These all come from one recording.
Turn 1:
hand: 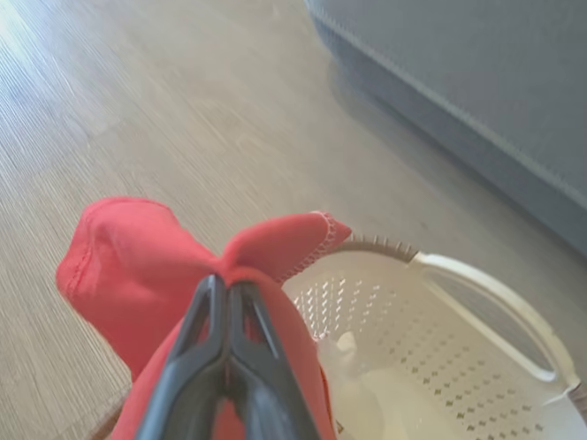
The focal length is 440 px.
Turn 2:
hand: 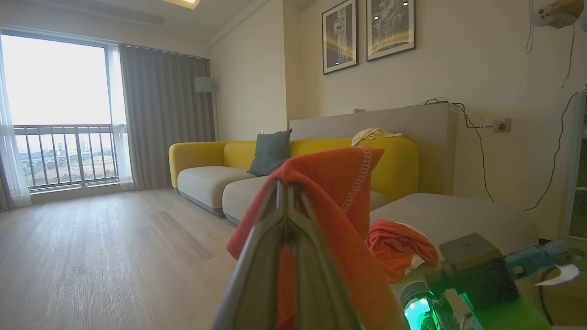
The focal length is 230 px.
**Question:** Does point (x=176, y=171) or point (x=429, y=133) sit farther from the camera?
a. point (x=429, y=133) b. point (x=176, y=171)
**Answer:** b

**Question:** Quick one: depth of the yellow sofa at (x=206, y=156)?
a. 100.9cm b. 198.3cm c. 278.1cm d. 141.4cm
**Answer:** c

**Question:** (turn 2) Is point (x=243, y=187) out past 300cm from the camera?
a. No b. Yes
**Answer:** a

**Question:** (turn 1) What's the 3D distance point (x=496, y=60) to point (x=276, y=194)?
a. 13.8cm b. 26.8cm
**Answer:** b

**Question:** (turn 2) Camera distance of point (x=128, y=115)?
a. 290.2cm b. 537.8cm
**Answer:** a

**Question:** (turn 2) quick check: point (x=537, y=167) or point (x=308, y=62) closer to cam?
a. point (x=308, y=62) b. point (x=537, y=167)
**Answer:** b

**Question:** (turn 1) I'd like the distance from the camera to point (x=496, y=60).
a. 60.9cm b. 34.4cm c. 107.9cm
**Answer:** b

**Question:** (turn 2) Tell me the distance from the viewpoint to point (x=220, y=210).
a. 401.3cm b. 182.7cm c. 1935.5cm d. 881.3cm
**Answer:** b

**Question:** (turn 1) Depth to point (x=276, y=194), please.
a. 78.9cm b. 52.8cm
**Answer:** b

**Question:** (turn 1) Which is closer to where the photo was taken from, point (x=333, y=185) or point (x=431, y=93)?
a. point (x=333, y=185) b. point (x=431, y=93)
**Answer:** b

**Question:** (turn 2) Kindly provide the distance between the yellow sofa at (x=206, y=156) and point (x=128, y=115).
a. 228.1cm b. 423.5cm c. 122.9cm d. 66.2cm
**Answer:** c

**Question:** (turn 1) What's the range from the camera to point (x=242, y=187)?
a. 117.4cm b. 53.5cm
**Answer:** b

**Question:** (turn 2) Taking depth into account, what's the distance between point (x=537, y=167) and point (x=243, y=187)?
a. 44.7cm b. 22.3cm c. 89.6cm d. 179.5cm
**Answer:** d

